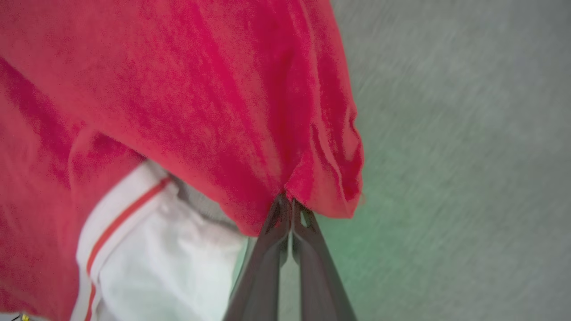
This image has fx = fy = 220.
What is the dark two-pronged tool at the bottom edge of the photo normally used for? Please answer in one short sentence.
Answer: It is normally used for gripping and holding objects.
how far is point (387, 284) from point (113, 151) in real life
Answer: 17.4 cm.
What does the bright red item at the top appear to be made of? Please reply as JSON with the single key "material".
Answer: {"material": "fabric"}
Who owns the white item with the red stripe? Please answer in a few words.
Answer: The photo cannot show that.
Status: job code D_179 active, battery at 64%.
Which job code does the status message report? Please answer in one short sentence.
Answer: The reported job code is D_179.
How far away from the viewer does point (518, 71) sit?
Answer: 11.0 cm.
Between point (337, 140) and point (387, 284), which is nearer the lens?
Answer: Point (337, 140).
